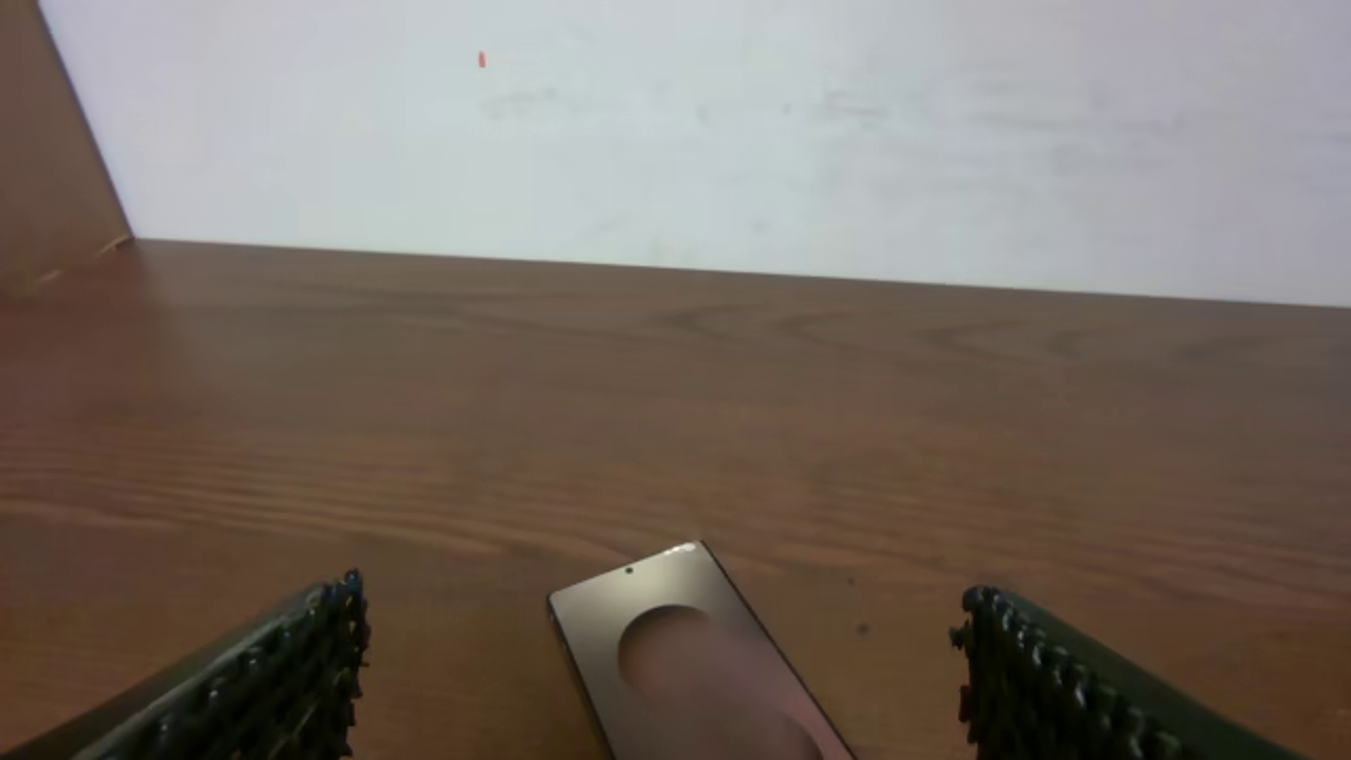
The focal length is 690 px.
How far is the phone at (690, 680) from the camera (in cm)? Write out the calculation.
Actual size ≈ 7.5 cm
Edges: (595, 717), (776, 647)
Size in pixels = √((776 - 595)² + (717 - 647)²) = 194 px
Depth = focal length · actual size / size in pixels = 690 · 7.5 / 194 = 26.7 cm
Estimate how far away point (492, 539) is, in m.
0.33
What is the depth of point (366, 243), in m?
0.60
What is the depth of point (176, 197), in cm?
58.9
